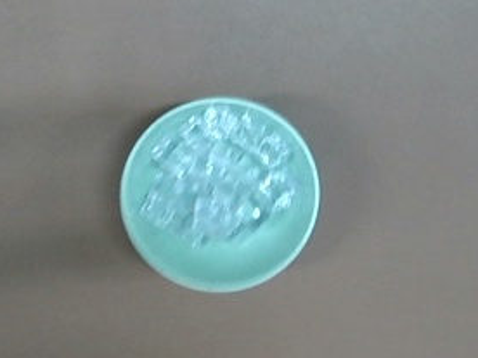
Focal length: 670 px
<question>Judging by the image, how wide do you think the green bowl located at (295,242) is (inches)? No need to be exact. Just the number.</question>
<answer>5</answer>
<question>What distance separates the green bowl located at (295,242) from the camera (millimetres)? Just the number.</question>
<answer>464</answer>
